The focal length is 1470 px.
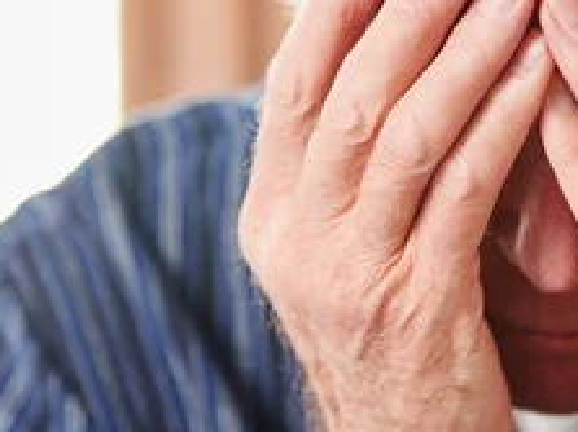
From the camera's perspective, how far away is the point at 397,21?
28.5 inches

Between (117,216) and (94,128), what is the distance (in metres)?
1.31

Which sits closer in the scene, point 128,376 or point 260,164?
point 260,164

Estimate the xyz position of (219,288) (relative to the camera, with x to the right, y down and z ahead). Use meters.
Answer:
(-0.05, 0.05, 1.04)

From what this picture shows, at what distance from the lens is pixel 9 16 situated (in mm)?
2330

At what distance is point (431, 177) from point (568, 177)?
0.23 ft

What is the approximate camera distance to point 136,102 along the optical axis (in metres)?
2.28

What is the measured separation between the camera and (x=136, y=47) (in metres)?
2.27

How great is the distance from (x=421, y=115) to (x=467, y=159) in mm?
34

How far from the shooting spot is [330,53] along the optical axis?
76 cm

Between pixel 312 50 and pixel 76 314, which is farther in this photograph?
pixel 76 314

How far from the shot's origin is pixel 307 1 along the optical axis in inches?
30.3

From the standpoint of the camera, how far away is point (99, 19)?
233 centimetres

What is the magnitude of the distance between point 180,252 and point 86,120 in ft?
4.36

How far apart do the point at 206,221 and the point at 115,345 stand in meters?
0.11

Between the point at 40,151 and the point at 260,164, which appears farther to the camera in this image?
the point at 40,151

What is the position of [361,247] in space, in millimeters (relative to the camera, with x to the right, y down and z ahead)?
(39, 17, 787)

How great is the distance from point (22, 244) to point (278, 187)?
292 mm

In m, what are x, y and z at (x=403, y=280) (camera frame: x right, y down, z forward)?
(0.06, 0.03, 0.79)

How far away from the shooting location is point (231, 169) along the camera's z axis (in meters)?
1.07

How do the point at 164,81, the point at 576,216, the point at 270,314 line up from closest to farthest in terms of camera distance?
the point at 576,216 < the point at 270,314 < the point at 164,81

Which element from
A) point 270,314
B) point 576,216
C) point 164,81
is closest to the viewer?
point 576,216

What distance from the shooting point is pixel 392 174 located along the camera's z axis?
75 centimetres
